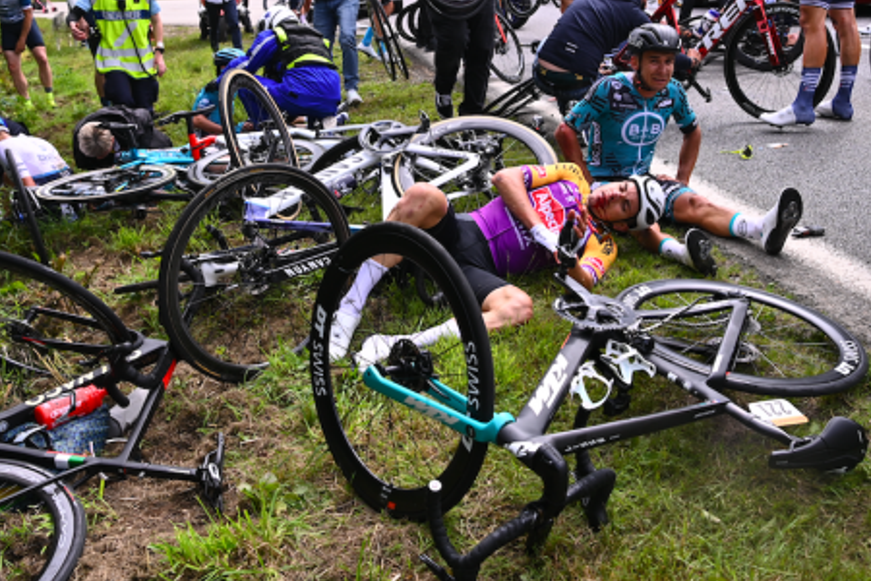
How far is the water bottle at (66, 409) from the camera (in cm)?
270.5
